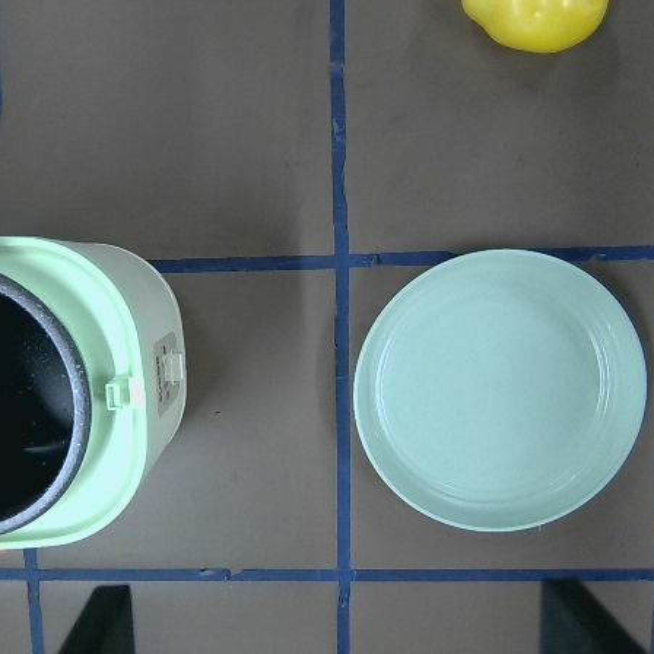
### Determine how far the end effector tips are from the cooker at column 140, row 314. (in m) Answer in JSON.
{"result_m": 0.235}

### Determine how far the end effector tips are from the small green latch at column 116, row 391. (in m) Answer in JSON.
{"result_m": 0.195}

